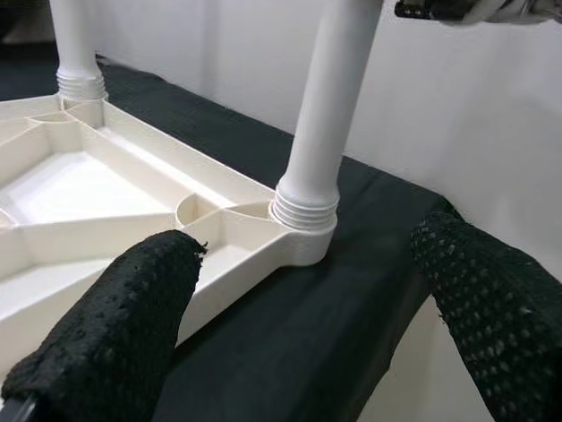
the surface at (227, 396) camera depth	22.9 centimeters
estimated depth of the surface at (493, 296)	7.0 centimeters
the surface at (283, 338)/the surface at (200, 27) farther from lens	the surface at (200, 27)
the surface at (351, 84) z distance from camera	27.0 centimeters
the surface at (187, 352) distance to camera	24.9 centimeters
